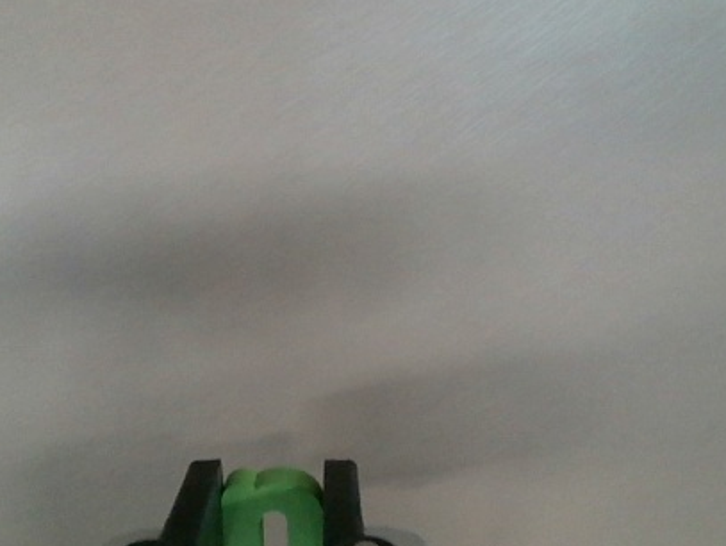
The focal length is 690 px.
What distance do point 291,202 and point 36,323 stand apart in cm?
7.9

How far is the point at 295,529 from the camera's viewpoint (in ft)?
0.489

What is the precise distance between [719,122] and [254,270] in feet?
0.413

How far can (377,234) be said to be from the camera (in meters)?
0.183

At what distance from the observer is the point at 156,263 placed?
0.601 ft

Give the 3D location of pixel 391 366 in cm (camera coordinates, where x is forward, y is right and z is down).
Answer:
(19.0, 0.7, 2.5)

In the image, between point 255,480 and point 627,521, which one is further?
point 627,521

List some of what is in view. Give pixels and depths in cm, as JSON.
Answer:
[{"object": "green letter", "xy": [245, 536], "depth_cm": 14.8}]

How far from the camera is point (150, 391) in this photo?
0.190 metres

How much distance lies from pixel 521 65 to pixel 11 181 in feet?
0.451

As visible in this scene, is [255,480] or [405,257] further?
[405,257]

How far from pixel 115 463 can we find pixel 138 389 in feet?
0.076

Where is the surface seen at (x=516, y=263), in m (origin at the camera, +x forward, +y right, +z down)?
(0.185, 0.040, -0.003)

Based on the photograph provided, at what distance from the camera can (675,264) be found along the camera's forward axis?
18.6 cm

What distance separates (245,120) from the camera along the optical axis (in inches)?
6.95

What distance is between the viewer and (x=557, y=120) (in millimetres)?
178

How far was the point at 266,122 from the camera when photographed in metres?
0.177
